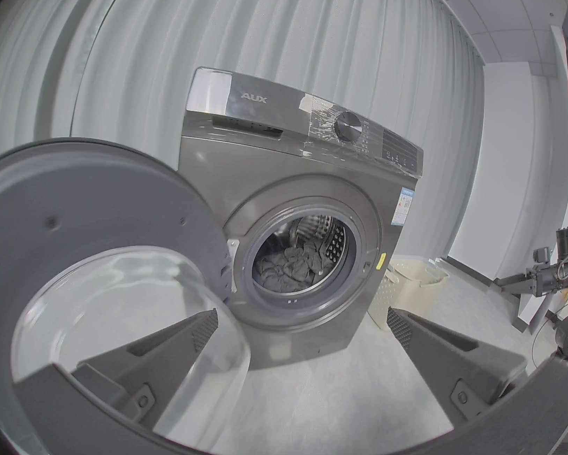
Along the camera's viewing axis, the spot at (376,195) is 16.0 inches out.
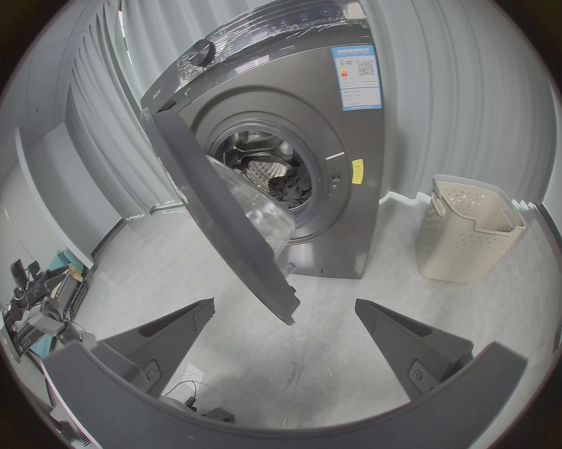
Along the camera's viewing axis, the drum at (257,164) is 26.6 inches out.
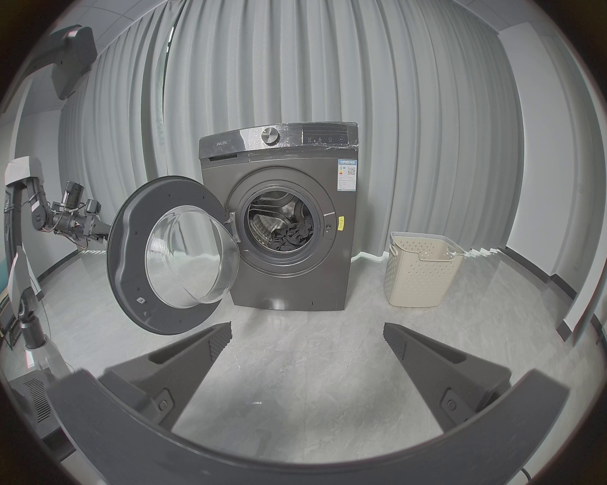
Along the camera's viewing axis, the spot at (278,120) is 36.5 inches out.
